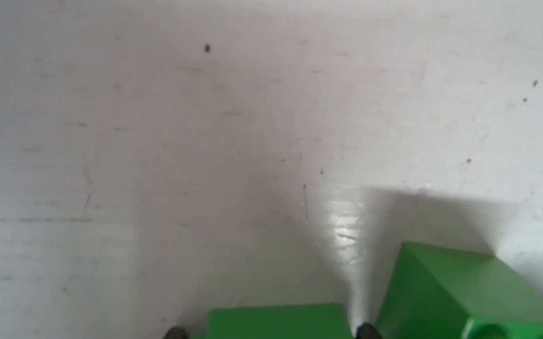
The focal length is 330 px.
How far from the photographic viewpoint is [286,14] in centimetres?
7.4

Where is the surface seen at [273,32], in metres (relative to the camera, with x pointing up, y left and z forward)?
(0.030, 0.000, 0.075)

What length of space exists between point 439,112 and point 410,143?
10mm

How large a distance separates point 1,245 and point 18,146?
0.084 feet

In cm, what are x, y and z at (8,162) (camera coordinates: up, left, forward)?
(0.2, 6.2, 7.8)

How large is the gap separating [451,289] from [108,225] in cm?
8.5

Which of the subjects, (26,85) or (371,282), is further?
(371,282)

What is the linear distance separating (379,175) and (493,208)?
0.118ft

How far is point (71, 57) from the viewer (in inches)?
2.85

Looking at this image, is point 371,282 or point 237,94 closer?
point 237,94

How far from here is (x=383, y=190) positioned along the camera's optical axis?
91mm

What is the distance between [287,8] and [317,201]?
0.046m

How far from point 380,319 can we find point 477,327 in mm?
33

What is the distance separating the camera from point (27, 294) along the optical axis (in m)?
0.089

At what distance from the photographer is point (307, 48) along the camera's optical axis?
7.7cm

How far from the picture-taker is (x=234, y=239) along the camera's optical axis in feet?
0.299

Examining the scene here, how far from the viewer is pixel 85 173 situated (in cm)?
8.1

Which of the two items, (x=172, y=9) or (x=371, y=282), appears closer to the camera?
(x=172, y=9)

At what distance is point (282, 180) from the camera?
8.7 centimetres

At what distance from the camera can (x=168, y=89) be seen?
0.252 feet

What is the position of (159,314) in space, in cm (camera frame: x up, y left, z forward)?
(-3.8, 3.1, 9.6)
